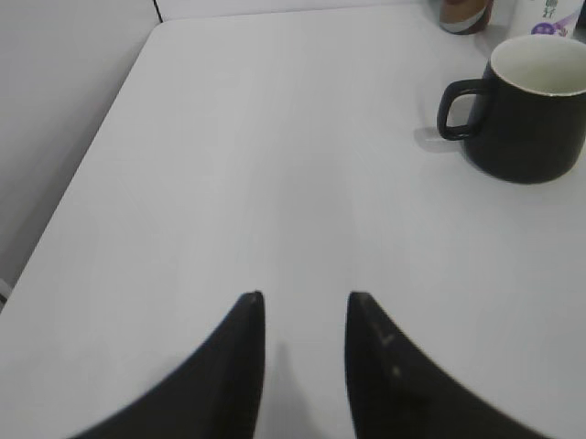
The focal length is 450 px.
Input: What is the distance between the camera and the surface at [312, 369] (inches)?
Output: 11.1 inches from the camera.
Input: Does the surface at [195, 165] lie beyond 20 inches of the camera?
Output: No.
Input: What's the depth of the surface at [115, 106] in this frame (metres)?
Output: Looks like 0.499 metres.
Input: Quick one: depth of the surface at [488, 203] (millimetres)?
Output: Around 359 millimetres.
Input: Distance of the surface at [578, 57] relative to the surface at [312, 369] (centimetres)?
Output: It comes to 32.2 centimetres.
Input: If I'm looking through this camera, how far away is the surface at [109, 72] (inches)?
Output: It's about 21.3 inches away.
